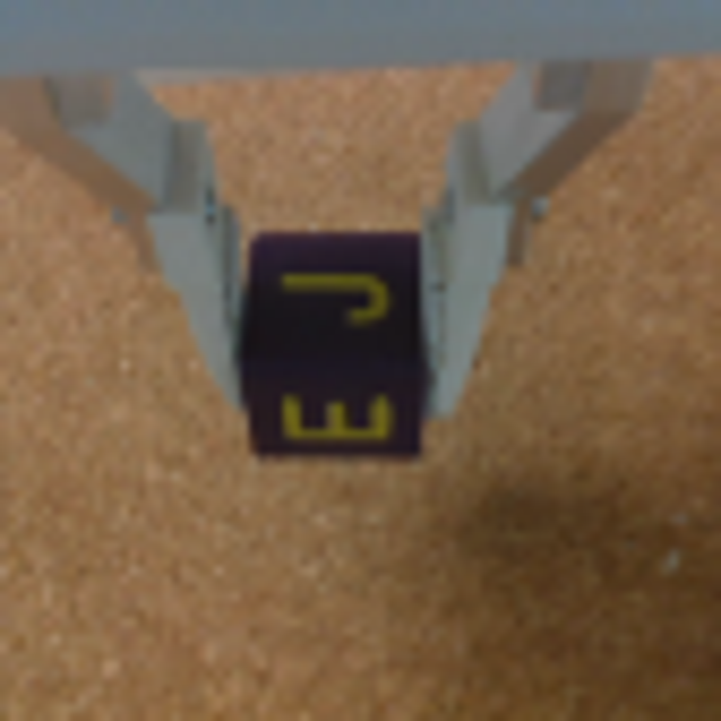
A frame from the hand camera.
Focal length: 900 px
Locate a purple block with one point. (339, 356)
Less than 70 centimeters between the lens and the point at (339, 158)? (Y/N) Y
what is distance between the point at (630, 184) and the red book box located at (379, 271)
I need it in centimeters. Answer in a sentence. I don't see the red book box anywhere in the frame.
